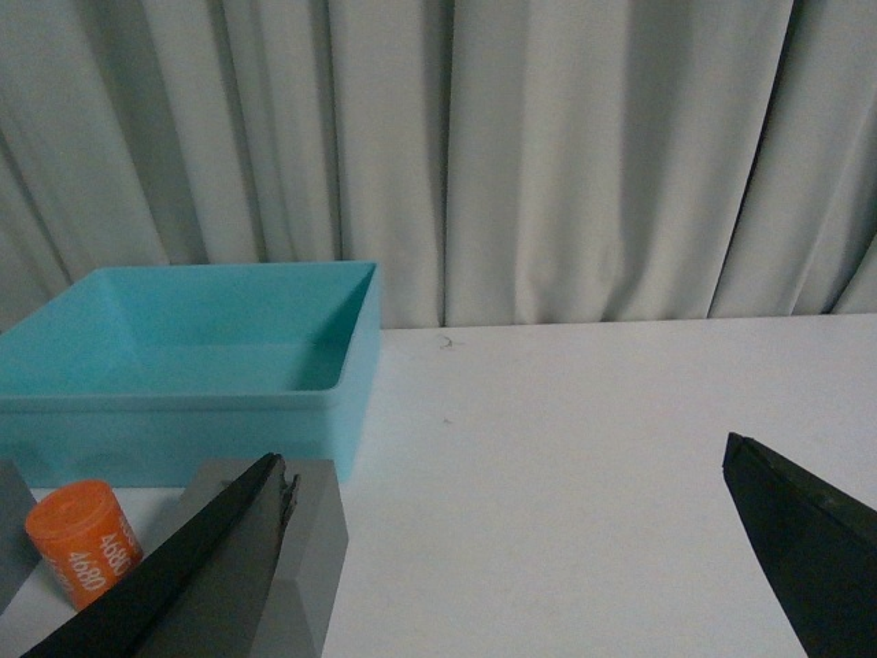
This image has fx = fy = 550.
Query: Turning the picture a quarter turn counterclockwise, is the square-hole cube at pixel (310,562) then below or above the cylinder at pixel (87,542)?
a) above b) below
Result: a
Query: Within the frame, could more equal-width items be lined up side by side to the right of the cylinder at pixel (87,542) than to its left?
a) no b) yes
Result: b
